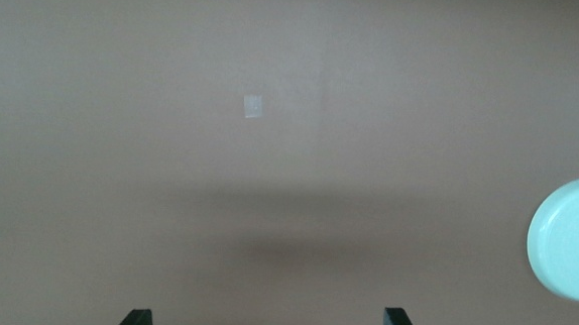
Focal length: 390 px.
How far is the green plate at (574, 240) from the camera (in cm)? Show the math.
Real size ~ 16.2 cm
Opposite edges: (569, 183), (569, 298)
Apparent size = 298 - 183 = 115 px
Depth = focal length * real size / apparent size = 390 * 16.2 / 115 = 54.9 cm
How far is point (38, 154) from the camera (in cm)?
55.1
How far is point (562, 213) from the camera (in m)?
0.53
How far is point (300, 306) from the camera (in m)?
0.57
